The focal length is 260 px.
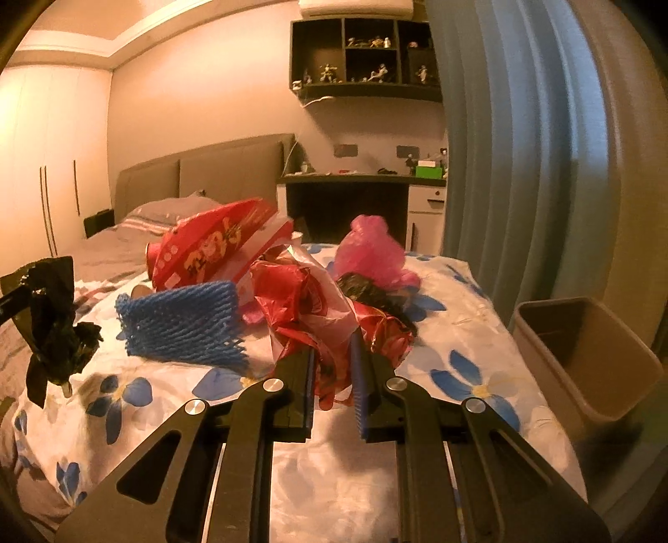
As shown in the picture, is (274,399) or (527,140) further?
(527,140)

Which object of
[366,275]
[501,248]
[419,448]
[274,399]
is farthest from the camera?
[501,248]

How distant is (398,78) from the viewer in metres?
1.278

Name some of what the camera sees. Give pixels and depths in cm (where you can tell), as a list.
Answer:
- crumpled red plastic bag [309, 309]: 12.2 cm
- bin [585, 355]
- blue curtain [513, 166]: 61.3 cm
- blue foam net [183, 326]
- large red snack bag [208, 247]: 24.0 cm
- pink bag [371, 250]: 26.9 cm

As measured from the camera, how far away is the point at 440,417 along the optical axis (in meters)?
0.066

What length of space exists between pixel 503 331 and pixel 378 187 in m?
1.286

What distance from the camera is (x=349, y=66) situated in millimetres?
1297

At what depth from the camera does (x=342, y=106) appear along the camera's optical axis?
160.6 cm

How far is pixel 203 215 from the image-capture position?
0.240 meters

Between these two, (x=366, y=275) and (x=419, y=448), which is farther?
(x=366, y=275)

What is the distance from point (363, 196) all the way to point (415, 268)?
1178mm

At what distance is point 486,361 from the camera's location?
232 mm

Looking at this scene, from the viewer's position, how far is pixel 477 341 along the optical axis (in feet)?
0.855

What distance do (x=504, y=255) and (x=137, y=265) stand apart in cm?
139.6

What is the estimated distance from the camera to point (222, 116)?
165.4 cm

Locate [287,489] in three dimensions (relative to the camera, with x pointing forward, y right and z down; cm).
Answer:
(12.1, -2.9, 13.8)

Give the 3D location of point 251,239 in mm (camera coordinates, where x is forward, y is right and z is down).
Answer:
(256, -84, -36)

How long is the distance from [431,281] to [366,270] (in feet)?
0.563
